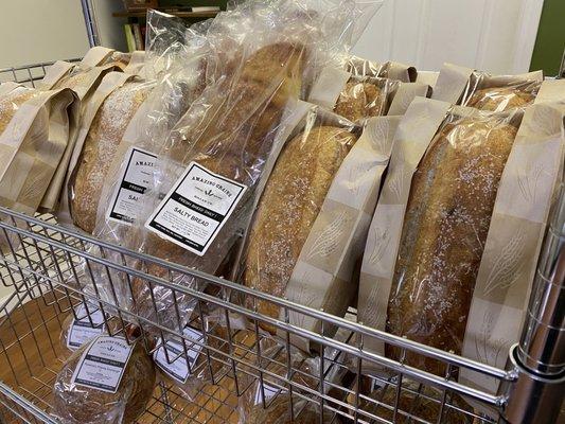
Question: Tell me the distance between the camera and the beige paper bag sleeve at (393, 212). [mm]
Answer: Around 674 millimetres.

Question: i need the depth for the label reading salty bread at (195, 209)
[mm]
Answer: I'd estimate 752 millimetres.

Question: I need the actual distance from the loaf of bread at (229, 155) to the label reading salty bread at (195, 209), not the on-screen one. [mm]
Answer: They're about 98 millimetres apart.

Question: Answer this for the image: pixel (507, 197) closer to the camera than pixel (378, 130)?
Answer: Yes.

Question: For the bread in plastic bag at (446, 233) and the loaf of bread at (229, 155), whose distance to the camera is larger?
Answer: The loaf of bread is further.

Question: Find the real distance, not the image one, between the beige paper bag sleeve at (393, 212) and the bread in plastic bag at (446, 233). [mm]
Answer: ~59 millimetres

